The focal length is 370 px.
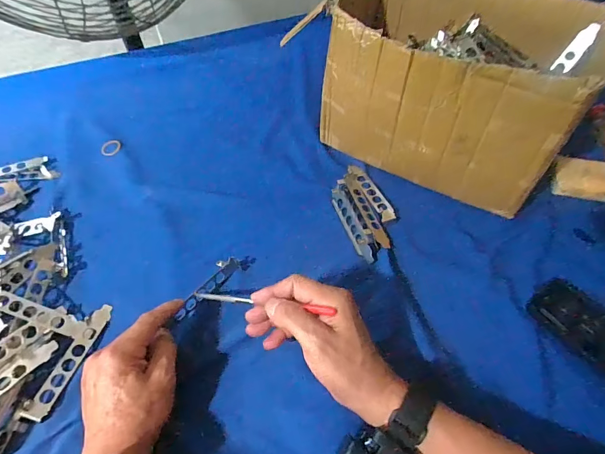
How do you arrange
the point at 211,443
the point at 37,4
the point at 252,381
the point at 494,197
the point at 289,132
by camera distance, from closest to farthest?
the point at 211,443
the point at 252,381
the point at 494,197
the point at 289,132
the point at 37,4

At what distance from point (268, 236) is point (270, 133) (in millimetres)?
200

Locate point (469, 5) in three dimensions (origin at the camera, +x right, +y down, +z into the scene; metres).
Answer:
(0.225, -0.298, 0.505)

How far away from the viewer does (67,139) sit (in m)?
0.607

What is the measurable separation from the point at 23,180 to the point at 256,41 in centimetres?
52.0

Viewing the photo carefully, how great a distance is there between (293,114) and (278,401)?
443 millimetres

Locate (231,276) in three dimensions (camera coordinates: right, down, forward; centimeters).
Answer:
(-8.4, 5.7, 43.9)

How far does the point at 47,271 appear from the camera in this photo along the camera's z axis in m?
0.430

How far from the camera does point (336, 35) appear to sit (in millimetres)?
433

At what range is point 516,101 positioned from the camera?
375 mm

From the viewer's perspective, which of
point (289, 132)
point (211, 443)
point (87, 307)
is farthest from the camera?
point (289, 132)

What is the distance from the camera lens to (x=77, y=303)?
0.423 meters

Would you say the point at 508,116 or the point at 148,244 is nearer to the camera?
the point at 508,116

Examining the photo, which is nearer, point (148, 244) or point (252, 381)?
point (252, 381)

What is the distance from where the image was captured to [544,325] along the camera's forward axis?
391 mm

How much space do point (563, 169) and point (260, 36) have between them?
63.2 cm

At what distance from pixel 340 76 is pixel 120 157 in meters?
0.360

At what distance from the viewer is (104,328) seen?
0.406m

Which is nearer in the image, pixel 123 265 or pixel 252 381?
pixel 252 381

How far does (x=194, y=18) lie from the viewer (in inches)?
40.62

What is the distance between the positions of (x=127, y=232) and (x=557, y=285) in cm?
51.4

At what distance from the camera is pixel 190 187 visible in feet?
1.773

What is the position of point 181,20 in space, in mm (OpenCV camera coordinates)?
(-336, -568, 1023)
